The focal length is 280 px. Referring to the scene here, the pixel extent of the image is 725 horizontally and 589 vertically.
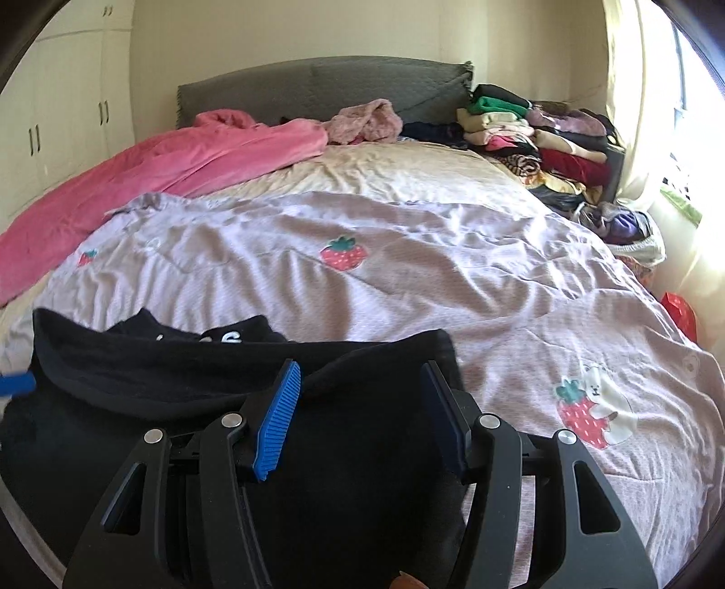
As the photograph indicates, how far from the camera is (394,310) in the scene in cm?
24.4

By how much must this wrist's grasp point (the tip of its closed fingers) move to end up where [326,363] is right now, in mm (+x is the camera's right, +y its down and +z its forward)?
(-23, 7, 49)

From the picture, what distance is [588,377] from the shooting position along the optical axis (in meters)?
0.175

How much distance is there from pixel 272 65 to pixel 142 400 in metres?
2.155

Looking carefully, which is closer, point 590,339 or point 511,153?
point 590,339

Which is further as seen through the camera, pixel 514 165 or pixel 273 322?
pixel 514 165

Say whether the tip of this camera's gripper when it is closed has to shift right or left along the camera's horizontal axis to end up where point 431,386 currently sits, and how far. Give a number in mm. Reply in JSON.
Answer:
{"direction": "right", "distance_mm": 26}

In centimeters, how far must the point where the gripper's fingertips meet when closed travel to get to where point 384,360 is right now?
4.2

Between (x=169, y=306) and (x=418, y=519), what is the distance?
0.293 m

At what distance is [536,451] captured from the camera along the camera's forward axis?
0.201 ft

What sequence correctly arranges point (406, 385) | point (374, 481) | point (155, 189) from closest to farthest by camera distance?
point (374, 481)
point (406, 385)
point (155, 189)

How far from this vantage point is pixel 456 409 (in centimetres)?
8.0

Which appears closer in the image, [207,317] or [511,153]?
[207,317]

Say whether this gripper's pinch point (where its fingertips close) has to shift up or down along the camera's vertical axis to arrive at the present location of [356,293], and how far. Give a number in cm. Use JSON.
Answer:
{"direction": "up", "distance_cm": 4.0}

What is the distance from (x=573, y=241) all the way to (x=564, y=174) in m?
1.173

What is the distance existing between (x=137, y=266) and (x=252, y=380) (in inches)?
11.14

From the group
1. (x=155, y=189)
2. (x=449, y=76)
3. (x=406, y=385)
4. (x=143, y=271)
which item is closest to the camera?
(x=406, y=385)

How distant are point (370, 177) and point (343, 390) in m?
0.634

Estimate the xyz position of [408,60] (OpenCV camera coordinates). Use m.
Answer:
(0.323, -1.607, 1.352)

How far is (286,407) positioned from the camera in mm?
96

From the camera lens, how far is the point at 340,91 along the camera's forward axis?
142.7 centimetres

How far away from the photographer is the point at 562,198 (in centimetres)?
111.6

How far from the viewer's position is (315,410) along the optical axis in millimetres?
157

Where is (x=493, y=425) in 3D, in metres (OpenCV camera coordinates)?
(0.039, 0.038, 0.069)

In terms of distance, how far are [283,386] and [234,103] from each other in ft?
6.954

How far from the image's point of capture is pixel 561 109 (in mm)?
1012

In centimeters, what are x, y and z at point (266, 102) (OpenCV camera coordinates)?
(-63.7, -131.9, 146.4)
